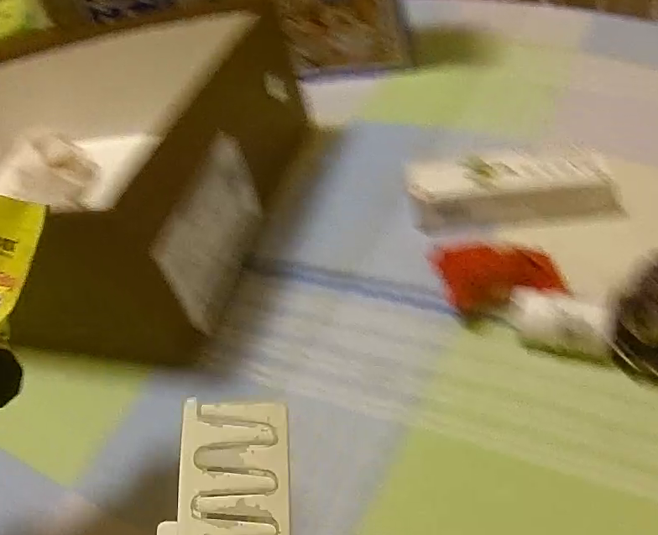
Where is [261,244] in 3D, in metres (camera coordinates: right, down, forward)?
(-0.044, -0.015, 0.409)

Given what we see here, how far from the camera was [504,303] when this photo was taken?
0.332m

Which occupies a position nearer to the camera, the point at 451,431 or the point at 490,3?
the point at 451,431

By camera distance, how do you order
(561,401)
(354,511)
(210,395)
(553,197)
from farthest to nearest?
(553,197), (210,395), (561,401), (354,511)

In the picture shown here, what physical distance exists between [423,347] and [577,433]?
9.3cm

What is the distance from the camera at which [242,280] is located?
38.9 centimetres

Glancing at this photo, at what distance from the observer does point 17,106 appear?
55.4cm

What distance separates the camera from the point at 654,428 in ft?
0.868

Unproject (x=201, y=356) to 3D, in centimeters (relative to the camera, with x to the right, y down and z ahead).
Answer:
(-7.2, 5.0, 34.7)

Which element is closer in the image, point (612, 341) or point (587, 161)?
point (612, 341)

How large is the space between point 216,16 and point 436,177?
0.680 ft

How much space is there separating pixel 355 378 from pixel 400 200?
0.145m

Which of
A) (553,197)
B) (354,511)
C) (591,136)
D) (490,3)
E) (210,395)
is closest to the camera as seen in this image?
(354,511)

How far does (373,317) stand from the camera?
34.6cm

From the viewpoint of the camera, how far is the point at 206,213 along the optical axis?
13.44 inches

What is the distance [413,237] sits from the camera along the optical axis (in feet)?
1.271

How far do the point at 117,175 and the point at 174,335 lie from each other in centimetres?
24.5

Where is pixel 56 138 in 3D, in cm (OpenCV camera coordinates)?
(-22.4, -11.9, 49.2)

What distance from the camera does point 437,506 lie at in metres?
0.257

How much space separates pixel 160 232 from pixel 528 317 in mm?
186

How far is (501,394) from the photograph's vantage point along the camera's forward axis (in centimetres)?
29.4

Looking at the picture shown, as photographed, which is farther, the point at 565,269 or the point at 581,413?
the point at 565,269

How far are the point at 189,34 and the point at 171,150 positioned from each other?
0.653 feet
